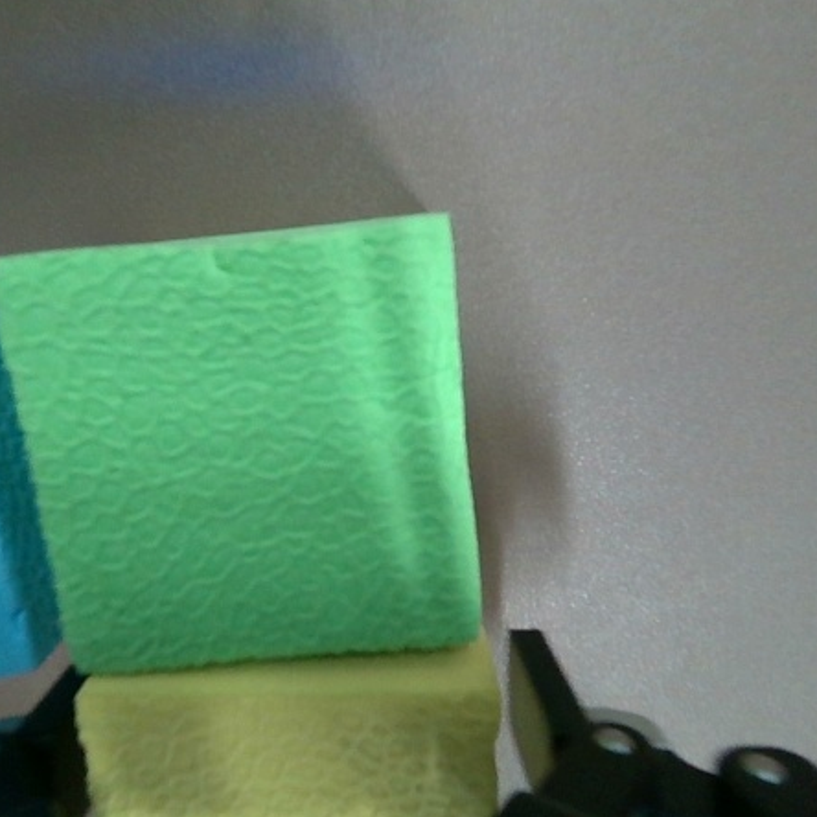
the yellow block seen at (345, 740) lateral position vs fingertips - 7 mm to the right
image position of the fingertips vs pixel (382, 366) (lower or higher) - lower
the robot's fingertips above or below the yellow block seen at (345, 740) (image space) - above
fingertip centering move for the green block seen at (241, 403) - 6 mm to the left and 66 mm up
